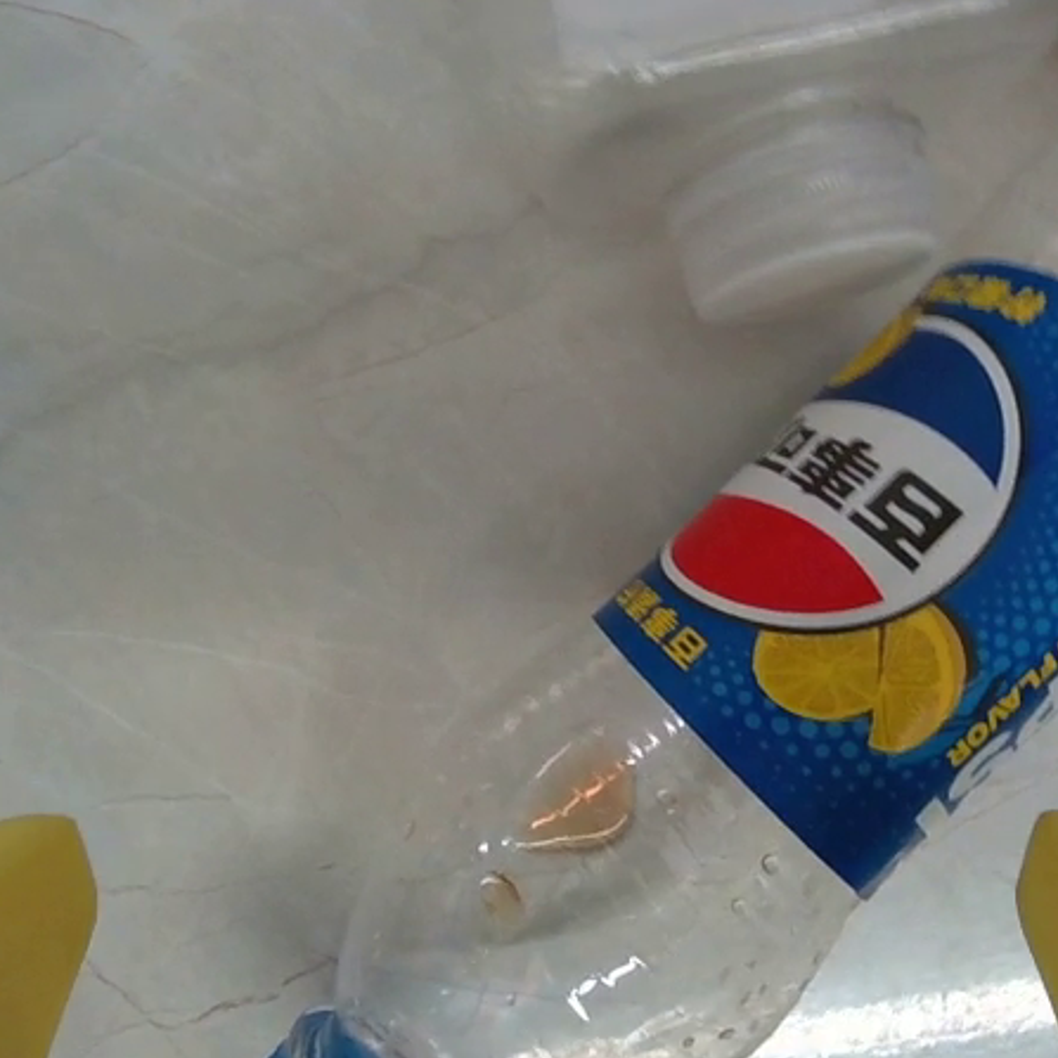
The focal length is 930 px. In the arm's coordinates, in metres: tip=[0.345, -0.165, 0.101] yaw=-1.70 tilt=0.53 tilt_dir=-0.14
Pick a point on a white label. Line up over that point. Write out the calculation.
White label: pixel (633, 1)
Where the gripper would land: (552, 799)
Error right in the image ~ 0.011 m
Error up in the image ~ 0.107 m
Image right, in the arm's axes = (cos(yaw), sin(yaw)) = (cos(-1.70), sin(-1.70)) = (-0.129, -0.992)
Image up, in the arm's axes = (-sin(yaw), cos(yaw)) = (0.992, -0.129)
Move = error right * image right + error up * image up = 0.011 * (-0.129, -0.992) + 0.107 * (0.992, -0.129) = (0.105, -0.025) m
Goal = tip + move = (0.345, -0.165) + (0.105, -0.025) = (0.450, -0.190) m
Distance to move = sqrt(0.105**2 + (-0.025)**2) = 0.108 m
Lined up already (within 0.02 m)? 0.108 >= 0.02, so no
